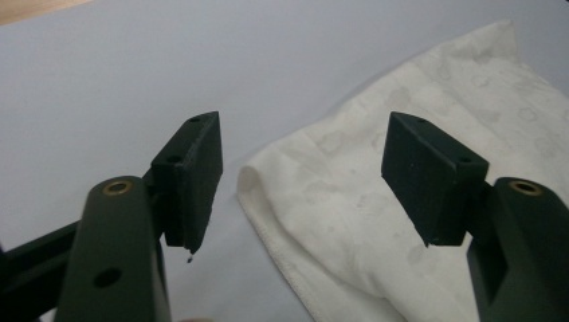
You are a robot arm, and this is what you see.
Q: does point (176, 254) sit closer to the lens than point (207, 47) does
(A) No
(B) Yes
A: (B) Yes
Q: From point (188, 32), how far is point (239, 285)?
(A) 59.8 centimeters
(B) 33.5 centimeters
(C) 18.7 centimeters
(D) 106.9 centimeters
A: (C) 18.7 centimeters
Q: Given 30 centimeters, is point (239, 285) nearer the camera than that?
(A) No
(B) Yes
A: (B) Yes
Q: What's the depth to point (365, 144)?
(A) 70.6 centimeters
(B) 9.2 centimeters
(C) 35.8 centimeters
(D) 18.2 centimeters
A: (D) 18.2 centimeters
